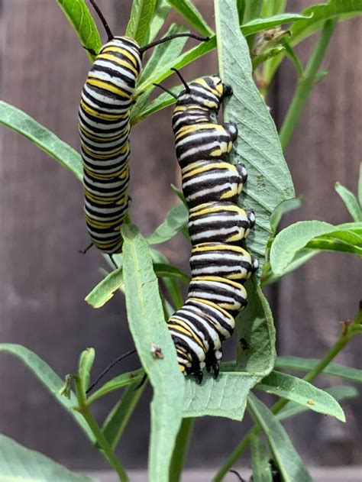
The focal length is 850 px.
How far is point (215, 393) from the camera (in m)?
0.11
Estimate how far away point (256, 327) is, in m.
0.12
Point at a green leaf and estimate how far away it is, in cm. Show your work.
Location: (202, 51)
Edge pixels: (137, 88), (303, 17)
Size in the image = sqrt((303 - 137)^2 + (88 - 17)^2) = 181 px
Actual size ≈ 2.5 cm
Depth = focal length * actual size / size in the image = 850 * 2.5 / 181 = 11.7 cm
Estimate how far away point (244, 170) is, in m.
0.12
